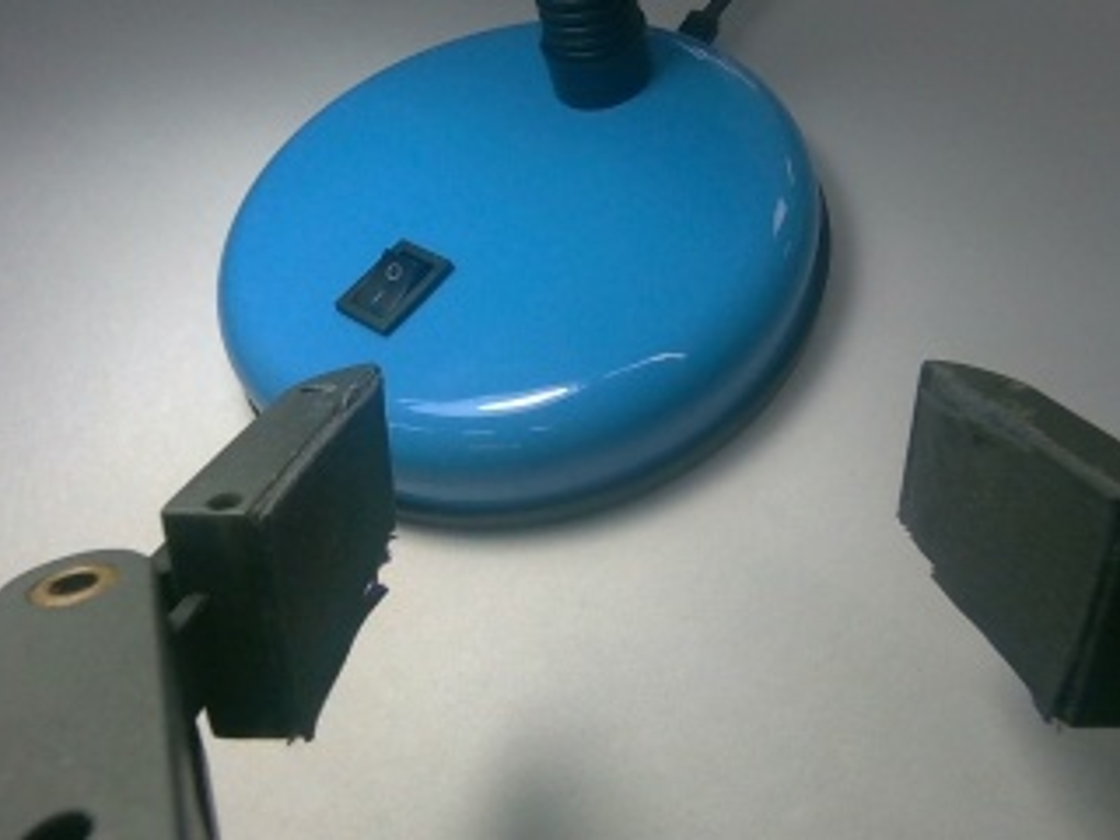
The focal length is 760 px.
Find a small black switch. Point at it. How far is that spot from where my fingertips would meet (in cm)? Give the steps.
Where the fingertips would meet: at (654, 464), depth ≈ 11.2 cm
Small black switch: at (390, 288), depth ≈ 15.5 cm
Forward = object depth - fingertip depth = 15.5 - 11.2 = 4.3 cm
Right of the fingertips ≈ -5.0 cm
Down from the fingertips ≈ -3.3 cm
Straight-line distance = sqrt(forward^2 + right^2 + down^2) = sqrt(4.3^2 + (-5.0)^2 + (-3.3)^2) = 7.4 cm
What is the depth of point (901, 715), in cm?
12.2
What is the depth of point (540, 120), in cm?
17.7
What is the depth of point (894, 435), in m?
0.15
